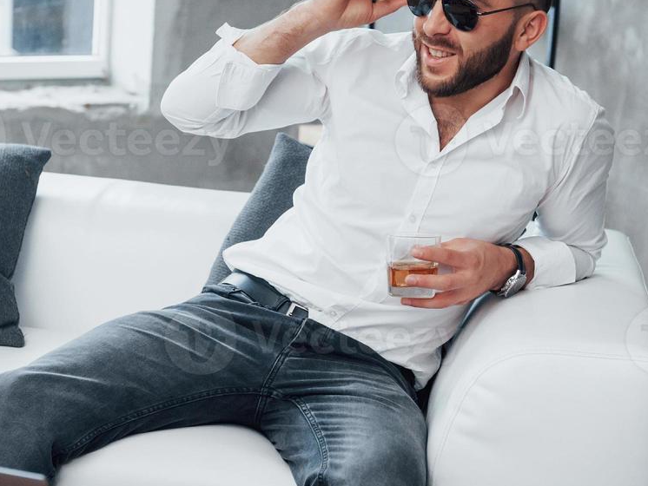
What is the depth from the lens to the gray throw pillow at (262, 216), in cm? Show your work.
Edges: (286, 132), (207, 286)
True span across the view ≈ 31.7 cm
Span in the image = √((286 - 207)² + (286 - 132)²) = 173 px
Focal length ≈ 1190 px
Distance = focal length × true span / span in the image = 1190 × 31.7 / 173 = 218.1 cm
